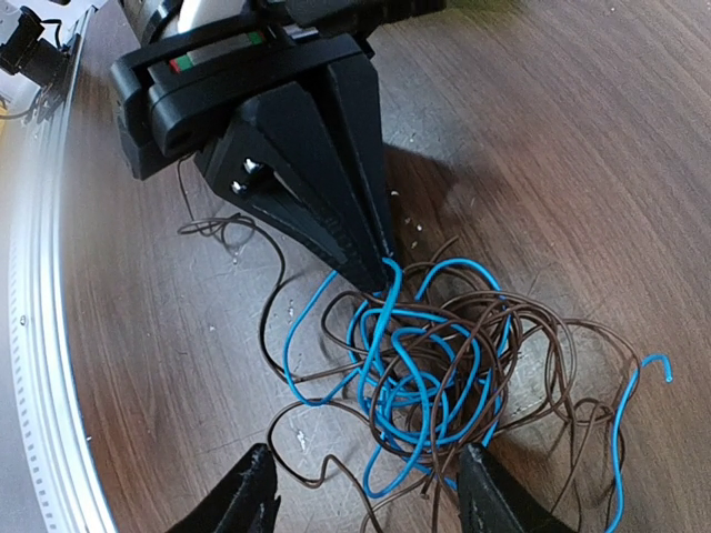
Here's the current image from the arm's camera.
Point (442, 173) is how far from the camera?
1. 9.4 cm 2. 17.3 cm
2
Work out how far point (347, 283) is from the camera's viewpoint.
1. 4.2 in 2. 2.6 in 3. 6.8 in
3
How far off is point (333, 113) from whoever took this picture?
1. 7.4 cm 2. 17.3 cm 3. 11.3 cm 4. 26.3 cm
3
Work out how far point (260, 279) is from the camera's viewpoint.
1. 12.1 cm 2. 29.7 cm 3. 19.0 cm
3
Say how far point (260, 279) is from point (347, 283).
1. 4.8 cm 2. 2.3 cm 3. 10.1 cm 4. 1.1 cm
1
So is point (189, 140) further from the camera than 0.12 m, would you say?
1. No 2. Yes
1
